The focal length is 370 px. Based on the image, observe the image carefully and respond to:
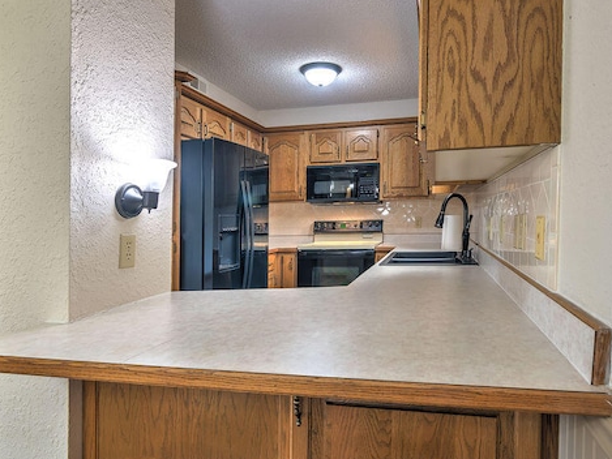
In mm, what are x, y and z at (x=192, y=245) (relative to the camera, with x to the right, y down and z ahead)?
(-808, 122, 2793)

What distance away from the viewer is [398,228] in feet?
14.4

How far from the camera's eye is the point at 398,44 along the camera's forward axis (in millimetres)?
2897

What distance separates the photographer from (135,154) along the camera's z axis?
4.68ft

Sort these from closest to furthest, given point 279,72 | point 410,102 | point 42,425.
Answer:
1. point 42,425
2. point 279,72
3. point 410,102

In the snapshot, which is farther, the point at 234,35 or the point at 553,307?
the point at 234,35

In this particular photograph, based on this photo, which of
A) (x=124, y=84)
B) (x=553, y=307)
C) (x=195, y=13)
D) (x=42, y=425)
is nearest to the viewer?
(x=553, y=307)

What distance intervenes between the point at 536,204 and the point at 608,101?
0.46 metres

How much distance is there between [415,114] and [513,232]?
128 inches

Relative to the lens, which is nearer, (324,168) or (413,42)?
(413,42)

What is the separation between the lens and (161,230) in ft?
5.15

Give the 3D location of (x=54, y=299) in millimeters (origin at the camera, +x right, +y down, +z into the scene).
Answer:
(-736, 209, 1183)

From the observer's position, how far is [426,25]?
0.90 metres

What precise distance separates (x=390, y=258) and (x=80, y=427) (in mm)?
2089

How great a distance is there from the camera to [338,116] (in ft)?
14.8

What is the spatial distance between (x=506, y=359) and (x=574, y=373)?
12 centimetres

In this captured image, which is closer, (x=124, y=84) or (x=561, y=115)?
(x=561, y=115)

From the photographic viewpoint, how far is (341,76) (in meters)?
3.57

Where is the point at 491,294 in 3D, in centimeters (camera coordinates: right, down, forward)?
(72, 25, 133)

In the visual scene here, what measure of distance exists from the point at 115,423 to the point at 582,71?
1340mm

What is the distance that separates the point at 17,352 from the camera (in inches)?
35.0

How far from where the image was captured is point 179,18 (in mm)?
2704

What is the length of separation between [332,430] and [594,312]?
58 centimetres
